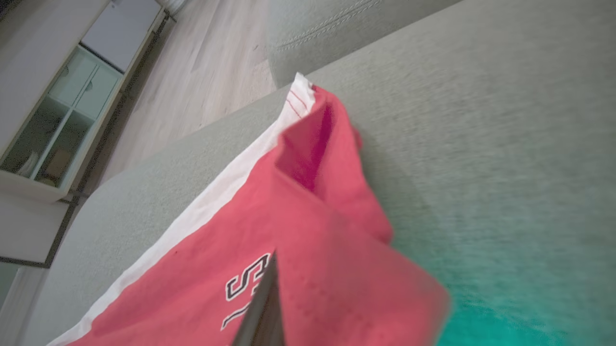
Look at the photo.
**Question:** What's the range from the camera to point (254,26)? Use millimetres. Roughly is fine. Answer in JSON.
**Answer:** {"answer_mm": 1222}

**Question:** i need the depth for point (97,281)
Use millimetres. Roughly is fine. Answer in JSON.
**Answer:** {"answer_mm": 229}

**Question:** Now find how far point (97,281) is from point (501,301). Use millimetres. Roughly is fine. Answer in JSON.
**Answer:** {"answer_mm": 317}

